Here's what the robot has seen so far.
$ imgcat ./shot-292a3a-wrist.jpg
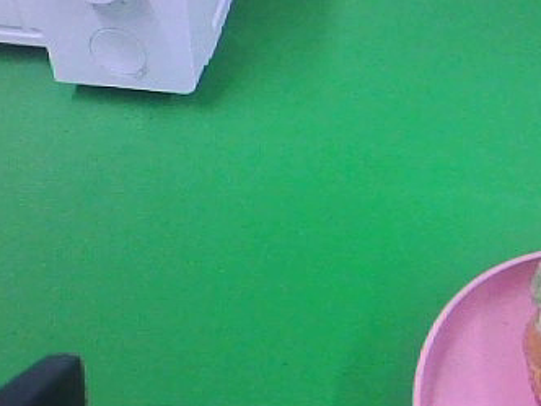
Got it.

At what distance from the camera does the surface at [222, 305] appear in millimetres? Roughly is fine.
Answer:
429
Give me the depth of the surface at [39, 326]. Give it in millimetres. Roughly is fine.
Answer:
424
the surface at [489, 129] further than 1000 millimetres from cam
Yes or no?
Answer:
No.
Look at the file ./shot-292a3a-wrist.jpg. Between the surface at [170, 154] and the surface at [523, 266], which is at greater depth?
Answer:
surface at [170, 154]
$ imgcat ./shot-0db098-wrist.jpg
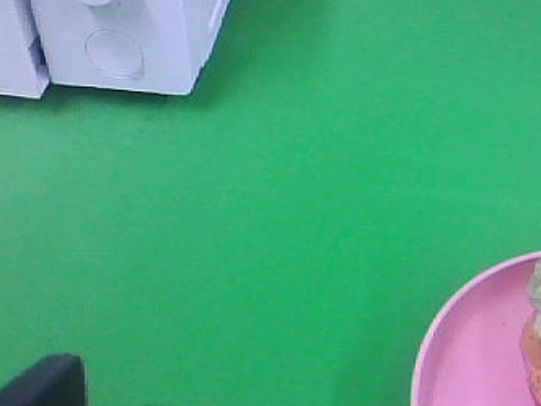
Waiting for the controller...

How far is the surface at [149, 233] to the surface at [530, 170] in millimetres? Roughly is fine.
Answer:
233
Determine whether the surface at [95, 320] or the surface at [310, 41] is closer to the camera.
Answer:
surface at [95, 320]
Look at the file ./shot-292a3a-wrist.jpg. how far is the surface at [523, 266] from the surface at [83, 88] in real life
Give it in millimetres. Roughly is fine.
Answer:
310
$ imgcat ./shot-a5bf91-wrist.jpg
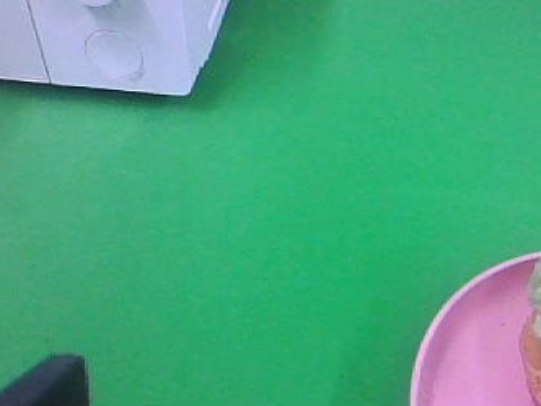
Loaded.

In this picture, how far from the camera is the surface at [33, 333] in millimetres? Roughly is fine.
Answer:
422
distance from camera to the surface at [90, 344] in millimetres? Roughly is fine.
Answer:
416
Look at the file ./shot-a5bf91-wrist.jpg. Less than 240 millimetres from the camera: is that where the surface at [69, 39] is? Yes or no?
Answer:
No.
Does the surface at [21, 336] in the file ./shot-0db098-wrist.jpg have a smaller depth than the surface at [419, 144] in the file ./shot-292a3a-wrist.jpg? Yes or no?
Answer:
Yes.
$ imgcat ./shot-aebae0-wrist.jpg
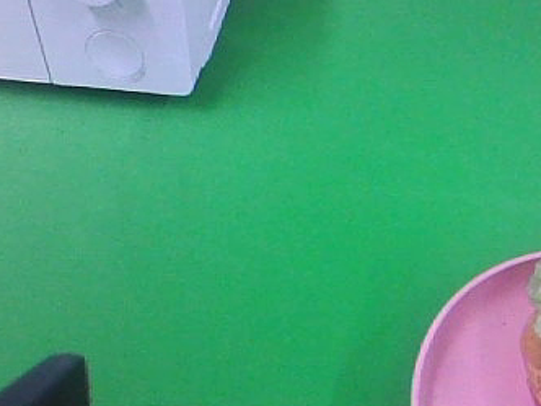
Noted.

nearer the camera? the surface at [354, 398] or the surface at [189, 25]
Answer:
surface at [354, 398]
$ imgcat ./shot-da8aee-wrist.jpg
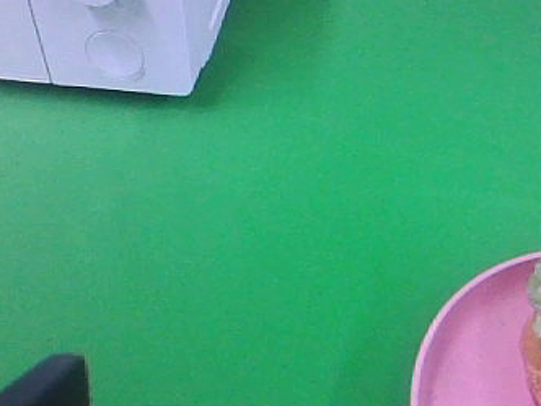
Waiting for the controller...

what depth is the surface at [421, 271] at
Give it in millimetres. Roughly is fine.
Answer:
441
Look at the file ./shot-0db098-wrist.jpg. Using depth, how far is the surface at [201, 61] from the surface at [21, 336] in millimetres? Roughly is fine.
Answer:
210
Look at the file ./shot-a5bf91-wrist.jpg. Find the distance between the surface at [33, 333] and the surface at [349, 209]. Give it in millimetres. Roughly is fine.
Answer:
183
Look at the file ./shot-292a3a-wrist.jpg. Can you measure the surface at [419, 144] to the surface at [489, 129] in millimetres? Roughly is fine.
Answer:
49
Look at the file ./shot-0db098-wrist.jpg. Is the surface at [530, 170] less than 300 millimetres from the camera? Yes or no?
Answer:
No.
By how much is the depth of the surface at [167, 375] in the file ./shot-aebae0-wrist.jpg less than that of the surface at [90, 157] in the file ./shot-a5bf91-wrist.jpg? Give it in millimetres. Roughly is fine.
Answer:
106
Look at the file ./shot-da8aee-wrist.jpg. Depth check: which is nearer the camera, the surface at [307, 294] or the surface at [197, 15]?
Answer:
surface at [307, 294]
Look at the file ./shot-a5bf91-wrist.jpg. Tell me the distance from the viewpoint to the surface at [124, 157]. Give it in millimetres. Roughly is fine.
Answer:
508
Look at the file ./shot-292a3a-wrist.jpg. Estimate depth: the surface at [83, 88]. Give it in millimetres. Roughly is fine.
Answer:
552
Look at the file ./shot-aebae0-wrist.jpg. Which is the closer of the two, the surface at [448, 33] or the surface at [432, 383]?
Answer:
surface at [432, 383]
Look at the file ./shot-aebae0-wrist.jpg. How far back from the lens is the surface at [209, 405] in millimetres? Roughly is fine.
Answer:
390
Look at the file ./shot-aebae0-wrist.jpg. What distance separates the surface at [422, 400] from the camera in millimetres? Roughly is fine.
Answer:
359
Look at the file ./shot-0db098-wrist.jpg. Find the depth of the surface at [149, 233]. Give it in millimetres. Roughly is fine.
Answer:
465
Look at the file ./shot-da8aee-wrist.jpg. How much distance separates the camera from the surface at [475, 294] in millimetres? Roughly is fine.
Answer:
398
